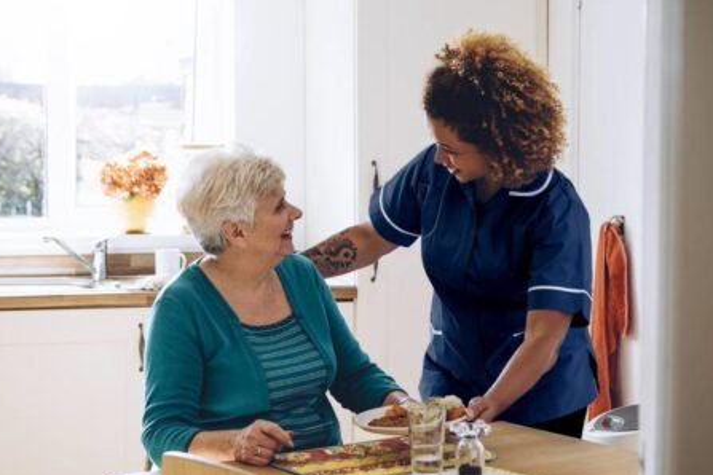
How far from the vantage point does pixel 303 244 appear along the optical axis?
470cm

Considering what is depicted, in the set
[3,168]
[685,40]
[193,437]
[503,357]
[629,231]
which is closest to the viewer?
[685,40]

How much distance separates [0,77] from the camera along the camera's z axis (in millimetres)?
4568

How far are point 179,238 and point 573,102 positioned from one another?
1.44 metres

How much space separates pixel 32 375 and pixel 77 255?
1.84ft

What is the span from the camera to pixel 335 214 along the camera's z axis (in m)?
4.29

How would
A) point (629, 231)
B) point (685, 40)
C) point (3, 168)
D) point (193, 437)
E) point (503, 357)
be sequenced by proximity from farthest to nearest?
1. point (3, 168)
2. point (629, 231)
3. point (503, 357)
4. point (193, 437)
5. point (685, 40)

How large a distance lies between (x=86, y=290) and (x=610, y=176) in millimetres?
1643

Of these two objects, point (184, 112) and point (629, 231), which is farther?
point (184, 112)

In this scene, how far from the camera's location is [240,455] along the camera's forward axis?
7.03 ft

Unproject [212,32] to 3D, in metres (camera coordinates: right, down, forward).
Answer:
(-0.53, -0.76, 4.77)

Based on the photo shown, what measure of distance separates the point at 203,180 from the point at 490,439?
736 millimetres

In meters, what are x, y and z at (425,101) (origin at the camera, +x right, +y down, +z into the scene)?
(0.14, -0.27, 2.55)

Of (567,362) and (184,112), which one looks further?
(184,112)

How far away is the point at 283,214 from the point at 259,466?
0.53 metres

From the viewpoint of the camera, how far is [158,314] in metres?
2.31

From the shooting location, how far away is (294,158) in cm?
466

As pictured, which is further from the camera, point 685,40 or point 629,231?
point 629,231

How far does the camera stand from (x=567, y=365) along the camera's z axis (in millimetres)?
2566

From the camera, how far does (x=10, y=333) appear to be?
3858mm

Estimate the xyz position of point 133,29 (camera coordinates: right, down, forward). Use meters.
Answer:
(-0.82, -0.76, 4.73)

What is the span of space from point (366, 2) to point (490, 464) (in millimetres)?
2190

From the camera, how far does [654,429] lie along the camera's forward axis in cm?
88
